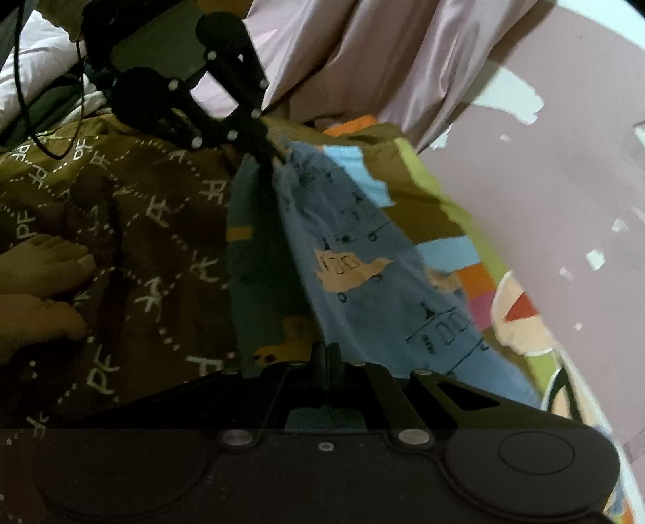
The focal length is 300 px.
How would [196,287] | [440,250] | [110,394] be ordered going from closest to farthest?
[110,394] → [196,287] → [440,250]

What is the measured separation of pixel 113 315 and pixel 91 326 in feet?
0.063

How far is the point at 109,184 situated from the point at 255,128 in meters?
0.176

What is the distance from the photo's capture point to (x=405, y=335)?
7.05 inches

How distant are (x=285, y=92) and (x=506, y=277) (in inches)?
17.34

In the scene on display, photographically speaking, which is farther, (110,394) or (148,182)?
(148,182)

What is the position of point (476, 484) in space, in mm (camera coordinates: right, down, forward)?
(27, 37, 39)

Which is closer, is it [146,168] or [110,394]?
[110,394]

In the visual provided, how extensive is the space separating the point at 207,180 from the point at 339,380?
0.267 metres

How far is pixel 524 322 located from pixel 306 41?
18.98 inches

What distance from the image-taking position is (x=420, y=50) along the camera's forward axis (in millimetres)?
379

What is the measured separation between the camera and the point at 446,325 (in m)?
0.188

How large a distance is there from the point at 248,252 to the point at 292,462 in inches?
8.47

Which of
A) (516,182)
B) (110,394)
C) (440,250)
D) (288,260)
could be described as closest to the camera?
(110,394)

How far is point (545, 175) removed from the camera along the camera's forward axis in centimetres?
32.4

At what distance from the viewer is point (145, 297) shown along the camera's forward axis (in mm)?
176

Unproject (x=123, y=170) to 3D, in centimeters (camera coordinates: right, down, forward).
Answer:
(-23.0, -12.3, 26.8)

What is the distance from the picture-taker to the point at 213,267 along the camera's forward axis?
237 mm

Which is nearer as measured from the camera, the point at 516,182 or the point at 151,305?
the point at 151,305

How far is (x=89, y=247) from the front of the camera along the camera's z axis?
20.2cm

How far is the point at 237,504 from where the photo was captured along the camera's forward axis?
1.45 inches

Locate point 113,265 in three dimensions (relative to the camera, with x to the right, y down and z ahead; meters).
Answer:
(-0.170, -0.010, 0.196)

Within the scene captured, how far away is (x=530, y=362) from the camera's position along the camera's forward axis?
0.264 metres
